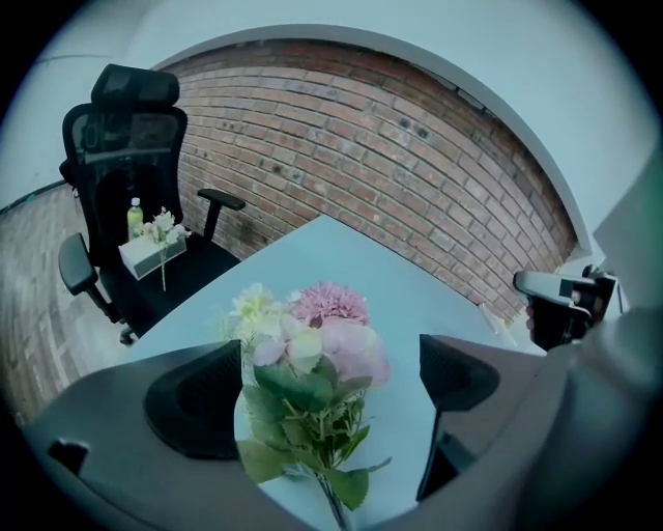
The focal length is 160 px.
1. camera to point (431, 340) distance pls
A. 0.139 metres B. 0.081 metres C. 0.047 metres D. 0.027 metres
B
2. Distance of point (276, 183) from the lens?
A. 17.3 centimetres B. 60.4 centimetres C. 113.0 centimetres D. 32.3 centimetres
B
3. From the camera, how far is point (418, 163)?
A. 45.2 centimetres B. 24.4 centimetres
A
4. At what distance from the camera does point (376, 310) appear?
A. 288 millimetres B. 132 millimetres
A
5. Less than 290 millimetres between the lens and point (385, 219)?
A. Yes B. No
B
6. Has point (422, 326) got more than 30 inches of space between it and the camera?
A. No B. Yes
A
